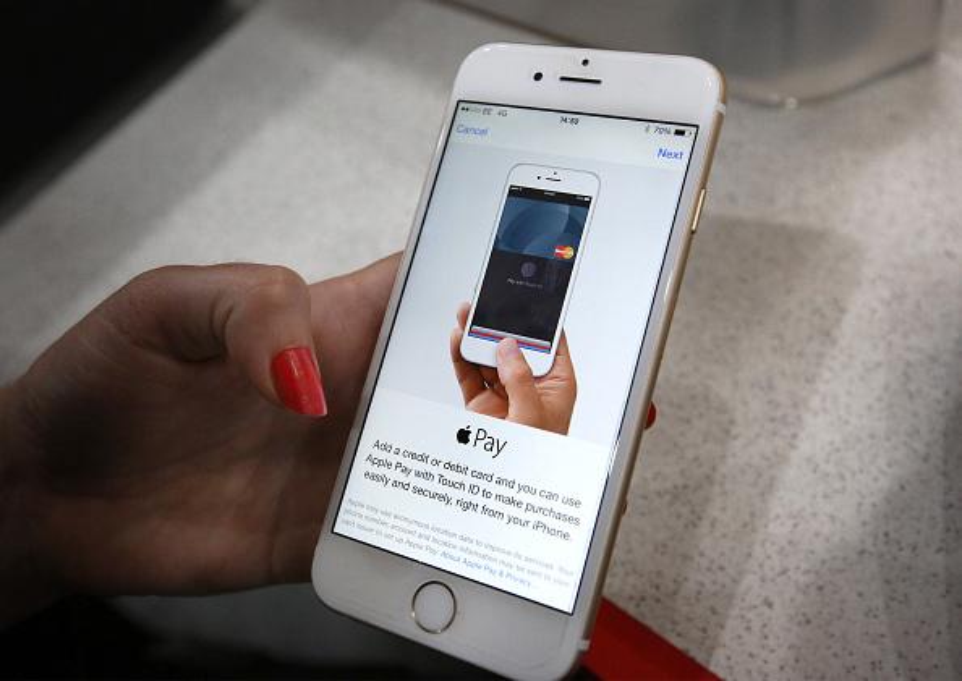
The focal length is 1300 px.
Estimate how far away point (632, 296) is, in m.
0.275
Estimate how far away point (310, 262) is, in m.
0.361
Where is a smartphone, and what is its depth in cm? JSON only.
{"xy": [580, 316], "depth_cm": 27.7}
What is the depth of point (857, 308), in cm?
31.9
